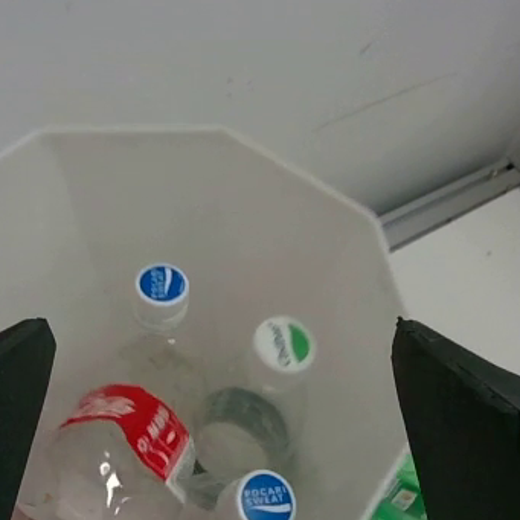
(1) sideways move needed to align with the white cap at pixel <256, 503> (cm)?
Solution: 1.2 centimetres to the right
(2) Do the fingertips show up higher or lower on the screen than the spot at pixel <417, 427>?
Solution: higher
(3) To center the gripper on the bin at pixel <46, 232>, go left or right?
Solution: left
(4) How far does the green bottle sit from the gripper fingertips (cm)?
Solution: 33.7 centimetres
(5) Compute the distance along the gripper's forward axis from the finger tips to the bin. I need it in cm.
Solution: 13.0 centimetres
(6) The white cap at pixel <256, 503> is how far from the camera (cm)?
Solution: 22.8 centimetres
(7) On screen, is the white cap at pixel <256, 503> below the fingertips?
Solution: yes
